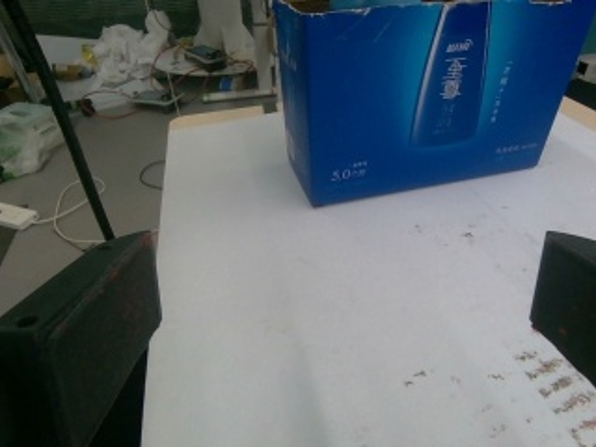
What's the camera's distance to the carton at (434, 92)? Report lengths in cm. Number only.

35.1

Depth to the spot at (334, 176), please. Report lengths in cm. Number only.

37.8

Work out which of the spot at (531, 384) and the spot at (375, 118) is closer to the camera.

spot at (531, 384)

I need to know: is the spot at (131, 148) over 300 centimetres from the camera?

No.

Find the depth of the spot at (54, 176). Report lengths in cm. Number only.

228.4

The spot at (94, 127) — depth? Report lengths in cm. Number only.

273.3

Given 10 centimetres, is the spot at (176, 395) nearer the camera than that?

No.

